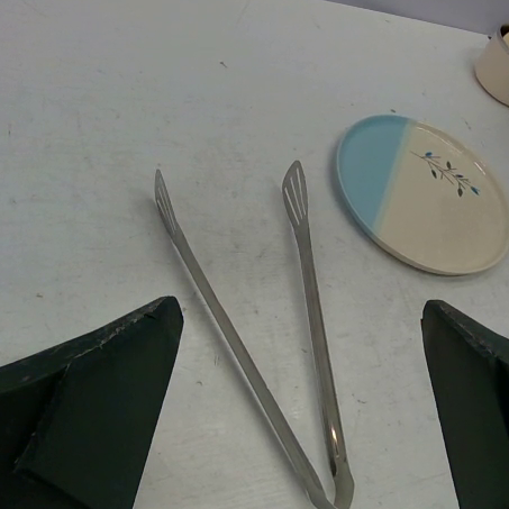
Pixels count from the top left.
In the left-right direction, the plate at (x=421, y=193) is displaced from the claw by 4.6 in to the right.
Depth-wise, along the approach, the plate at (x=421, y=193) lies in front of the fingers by 10.5 in.
